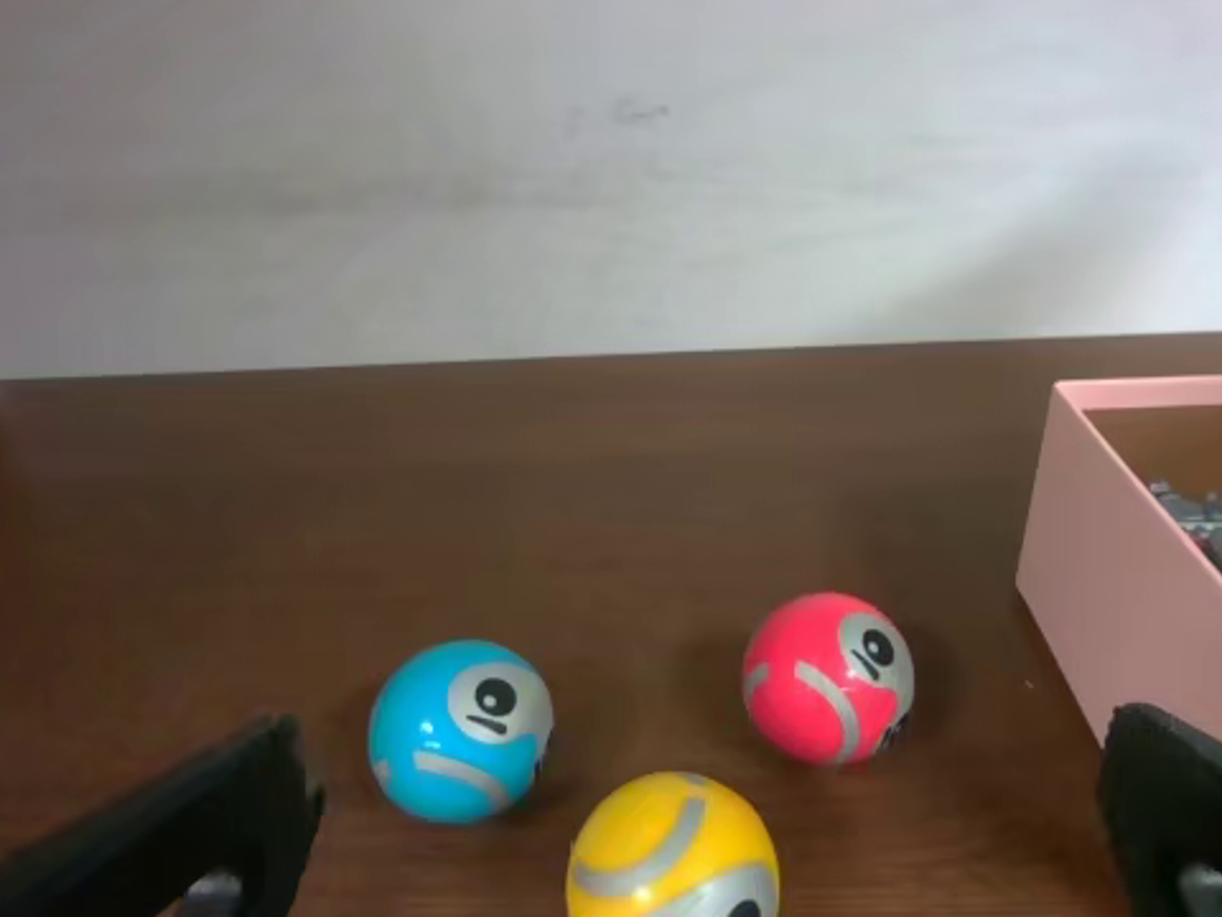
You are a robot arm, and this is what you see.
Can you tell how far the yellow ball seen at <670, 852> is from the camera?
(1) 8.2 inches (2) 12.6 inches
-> (1) 8.2 inches
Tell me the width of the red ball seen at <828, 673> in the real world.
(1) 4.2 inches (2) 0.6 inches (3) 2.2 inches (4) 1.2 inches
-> (3) 2.2 inches
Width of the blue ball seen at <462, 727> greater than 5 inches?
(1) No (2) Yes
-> (1) No
